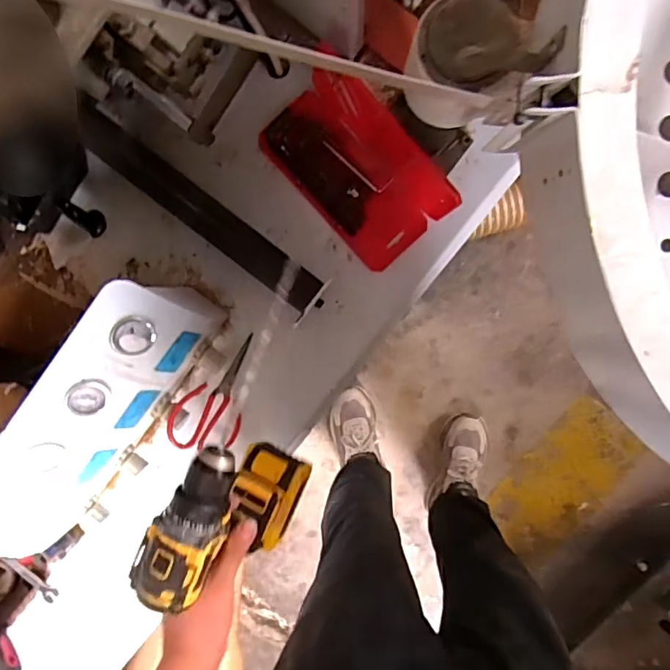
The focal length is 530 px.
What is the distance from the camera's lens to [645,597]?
1207 mm

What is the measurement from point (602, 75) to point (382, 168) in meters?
0.378

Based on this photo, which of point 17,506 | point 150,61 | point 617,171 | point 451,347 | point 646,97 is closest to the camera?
point 617,171

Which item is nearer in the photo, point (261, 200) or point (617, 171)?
point (617, 171)

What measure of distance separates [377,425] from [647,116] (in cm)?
102.4

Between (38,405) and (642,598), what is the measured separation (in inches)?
52.11

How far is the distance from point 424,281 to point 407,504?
800 millimetres

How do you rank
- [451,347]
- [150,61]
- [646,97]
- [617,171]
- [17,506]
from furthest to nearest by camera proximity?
[451,347] > [17,506] > [150,61] > [646,97] > [617,171]

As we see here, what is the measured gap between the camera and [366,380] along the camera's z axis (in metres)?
1.297

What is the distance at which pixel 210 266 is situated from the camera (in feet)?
2.318

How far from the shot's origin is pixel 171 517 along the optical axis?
1.472 ft

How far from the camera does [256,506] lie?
1.900 ft

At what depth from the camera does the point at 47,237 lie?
0.715m

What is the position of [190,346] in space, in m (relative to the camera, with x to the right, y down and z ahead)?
(-0.175, 0.014, 0.636)

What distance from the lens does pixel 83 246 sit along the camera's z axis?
71.9 centimetres

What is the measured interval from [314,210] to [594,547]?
1125mm

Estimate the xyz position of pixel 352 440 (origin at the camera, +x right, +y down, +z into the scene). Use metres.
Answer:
(0.040, 0.245, 1.224)

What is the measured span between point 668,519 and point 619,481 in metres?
0.127

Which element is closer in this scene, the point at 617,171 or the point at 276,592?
the point at 617,171

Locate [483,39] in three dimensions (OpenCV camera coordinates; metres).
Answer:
(0.109, -0.217, 0.385)

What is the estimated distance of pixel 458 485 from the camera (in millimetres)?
1207

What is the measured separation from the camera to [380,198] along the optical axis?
0.674 m

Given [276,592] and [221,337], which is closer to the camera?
[221,337]
